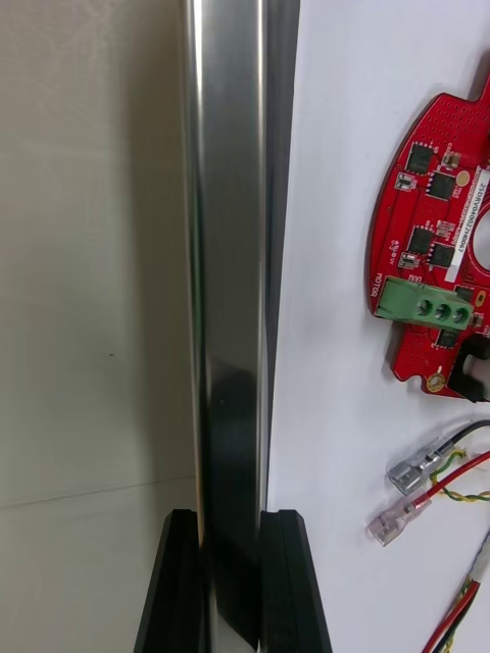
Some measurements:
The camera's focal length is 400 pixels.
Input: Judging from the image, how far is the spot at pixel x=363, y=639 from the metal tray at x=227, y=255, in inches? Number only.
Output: 8.5
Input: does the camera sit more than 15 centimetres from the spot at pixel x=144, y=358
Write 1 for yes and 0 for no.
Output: 0
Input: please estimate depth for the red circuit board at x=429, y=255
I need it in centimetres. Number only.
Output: 12.7
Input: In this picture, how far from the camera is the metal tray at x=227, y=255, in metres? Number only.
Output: 0.066
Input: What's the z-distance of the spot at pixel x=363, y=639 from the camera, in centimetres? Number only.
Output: 19.3
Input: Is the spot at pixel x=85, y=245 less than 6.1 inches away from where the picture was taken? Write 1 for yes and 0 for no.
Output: 1
